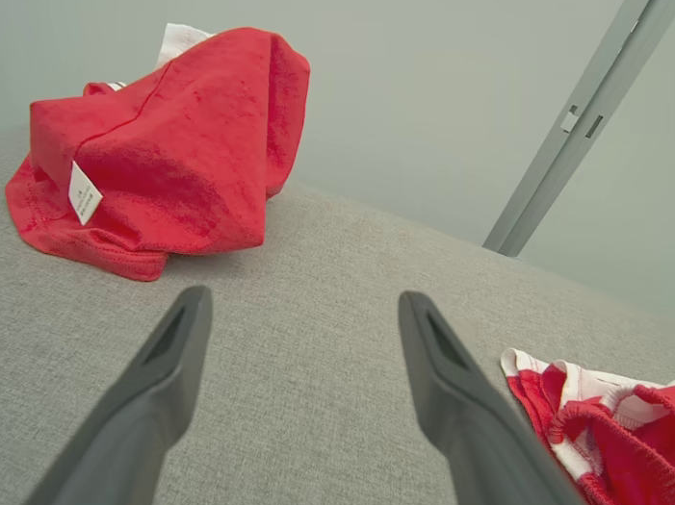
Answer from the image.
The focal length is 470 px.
- Point to a white tag.
= (86,193)
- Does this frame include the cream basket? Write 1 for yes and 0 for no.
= 0
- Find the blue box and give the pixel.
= no blue box in view
- How wide should I open the fingers to get around the crumpled red garment at (166,151)? Use inches. Just the number.
= 6.3
